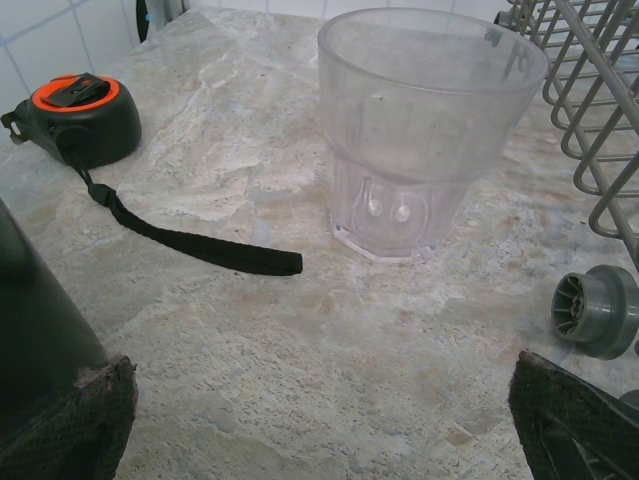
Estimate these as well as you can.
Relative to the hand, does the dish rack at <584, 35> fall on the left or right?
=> right
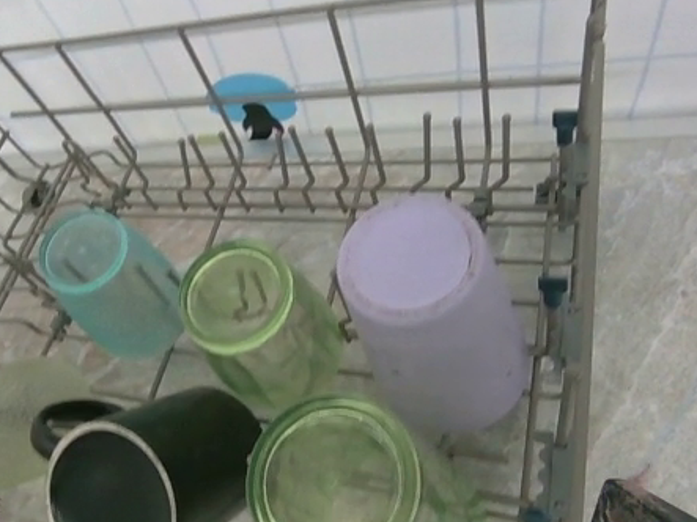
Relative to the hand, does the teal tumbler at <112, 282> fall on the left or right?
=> left
